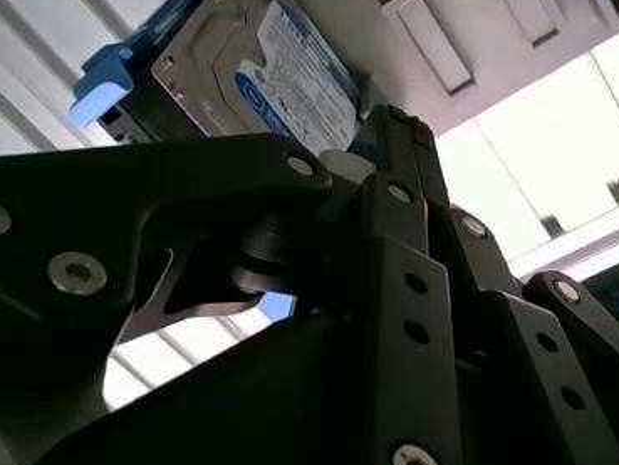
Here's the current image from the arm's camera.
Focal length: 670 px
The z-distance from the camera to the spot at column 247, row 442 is 7.0 cm.
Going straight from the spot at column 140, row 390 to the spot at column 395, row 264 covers 39.8 cm.
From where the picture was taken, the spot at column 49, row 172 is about 8.8 cm away.
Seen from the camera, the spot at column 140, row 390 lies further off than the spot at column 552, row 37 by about 17.7 cm.
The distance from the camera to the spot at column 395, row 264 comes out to 9.6 cm.
